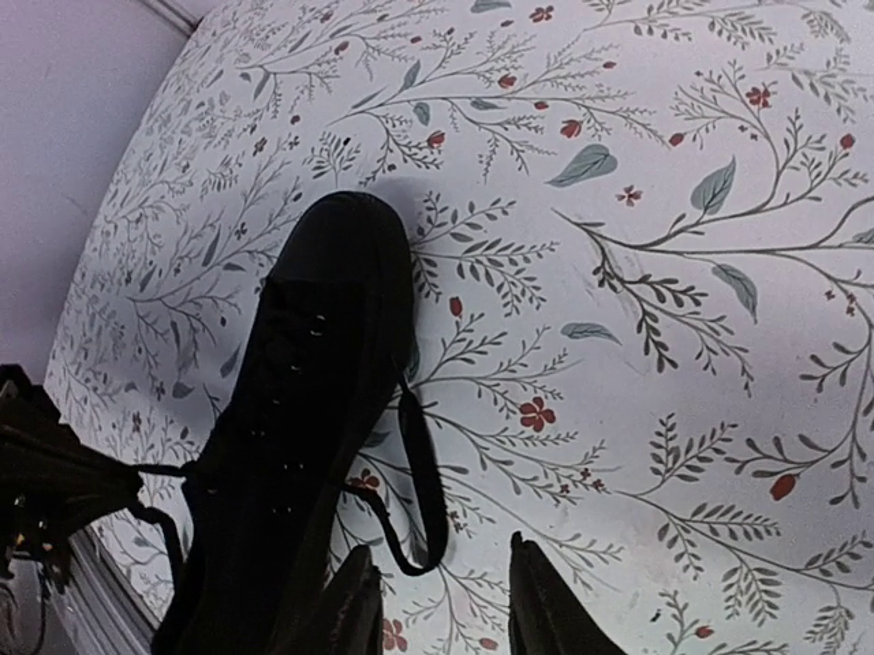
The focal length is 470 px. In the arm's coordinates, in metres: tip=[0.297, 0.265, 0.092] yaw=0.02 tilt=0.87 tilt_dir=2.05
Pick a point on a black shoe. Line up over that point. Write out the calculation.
Black shoe: at (332, 333)
Spot straight below the gripper: (550, 520)
Offset right in the picture ≈ -0.075 m
Offset up in the picture ≈ 0.078 m
Picture right, in the arm's axes = (cos(yaw), sin(yaw)) = (cos(0.02), sin(0.02)) = (1.000, 0.020)
Picture up, in the arm's axes = (-sin(yaw), cos(yaw)) = (-0.020, 1.000)
Move = offset right · picture right + offset up · picture up = -0.075 · (1.000, 0.020) + 0.078 · (-0.020, 1.000) = (-0.077, 0.076) m
Target = tip + move = (0.297, 0.265) + (-0.077, 0.076) = (0.220, 0.341) m
Length of the move = √((-0.077)² + 0.076²) = 0.108 m
Lined up to begin with (within 0.02 m)? 0.108 ≥ 0.02, so no
